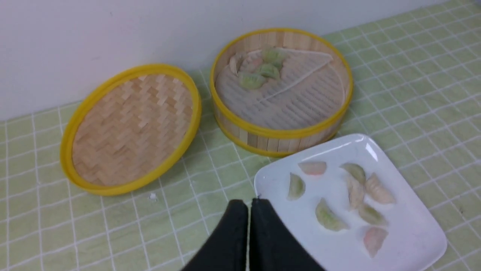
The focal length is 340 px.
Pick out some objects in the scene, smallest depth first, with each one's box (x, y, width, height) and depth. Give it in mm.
- white tray: [254, 134, 193, 137], 509 mm
- pink dumpling: [363, 227, 25, 31], 512 mm
- green dumpling: [315, 198, 34, 33], 521 mm
- green dumpling: [358, 203, 30, 23], 533 mm
- green dumpling: [287, 172, 19, 29], 554 mm
- green dumpling: [340, 163, 26, 22], 574 mm
- pink dumpling: [298, 161, 29, 14], 577 mm
- bamboo steamer basket: [60, 64, 141, 132], 616 mm
- bamboo steamer basket: [210, 28, 143, 129], 644 mm
- green dumpling: [238, 72, 28, 18], 648 mm
- green dumpling: [257, 63, 23, 17], 652 mm
- green dumpling: [262, 46, 24, 21], 685 mm

